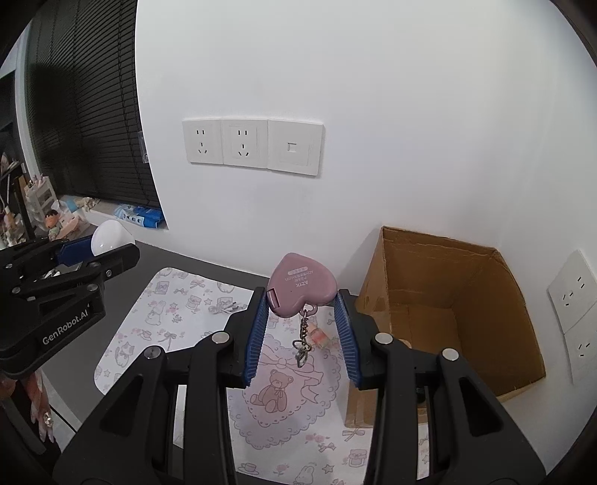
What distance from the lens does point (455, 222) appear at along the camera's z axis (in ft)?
1.15

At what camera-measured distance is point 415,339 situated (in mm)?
424

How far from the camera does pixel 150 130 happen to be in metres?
0.39

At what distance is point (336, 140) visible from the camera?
0.33 meters

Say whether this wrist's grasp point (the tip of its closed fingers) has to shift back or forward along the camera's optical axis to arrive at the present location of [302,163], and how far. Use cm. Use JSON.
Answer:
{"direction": "forward", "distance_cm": 23.4}

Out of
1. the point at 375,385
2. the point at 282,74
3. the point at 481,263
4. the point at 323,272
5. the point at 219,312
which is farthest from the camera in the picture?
the point at 219,312

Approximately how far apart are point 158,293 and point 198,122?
41.1cm

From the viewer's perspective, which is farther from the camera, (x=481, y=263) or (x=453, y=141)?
(x=481, y=263)

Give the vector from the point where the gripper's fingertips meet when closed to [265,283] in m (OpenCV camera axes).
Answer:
(-0.082, 0.070, 0.427)

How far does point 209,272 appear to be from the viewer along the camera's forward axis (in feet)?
1.90

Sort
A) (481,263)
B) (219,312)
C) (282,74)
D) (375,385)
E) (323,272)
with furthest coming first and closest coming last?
1. (219,312)
2. (481,263)
3. (282,74)
4. (323,272)
5. (375,385)

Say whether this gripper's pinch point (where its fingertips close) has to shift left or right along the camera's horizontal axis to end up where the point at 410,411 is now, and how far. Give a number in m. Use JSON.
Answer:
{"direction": "right", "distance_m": 0.028}

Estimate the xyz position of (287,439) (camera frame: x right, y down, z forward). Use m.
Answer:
(-0.020, 0.338, 0.286)

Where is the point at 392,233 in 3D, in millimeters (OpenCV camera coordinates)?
(163, -11, 384)

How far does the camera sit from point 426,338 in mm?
421

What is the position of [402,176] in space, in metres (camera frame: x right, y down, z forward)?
(0.171, -0.105, 0.348)

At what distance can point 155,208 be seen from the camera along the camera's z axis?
58.4cm

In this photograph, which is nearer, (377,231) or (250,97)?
(250,97)

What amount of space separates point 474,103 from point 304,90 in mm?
266

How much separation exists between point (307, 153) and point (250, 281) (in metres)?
0.34

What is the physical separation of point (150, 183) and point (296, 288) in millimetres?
611

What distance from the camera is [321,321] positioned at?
18.89 inches

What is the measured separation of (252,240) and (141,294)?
0.33 m

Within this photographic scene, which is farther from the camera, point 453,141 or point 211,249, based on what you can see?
point 211,249

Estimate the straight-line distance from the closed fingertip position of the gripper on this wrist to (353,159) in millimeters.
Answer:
285

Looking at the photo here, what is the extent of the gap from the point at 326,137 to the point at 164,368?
1.138 ft

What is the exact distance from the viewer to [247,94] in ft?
1.01
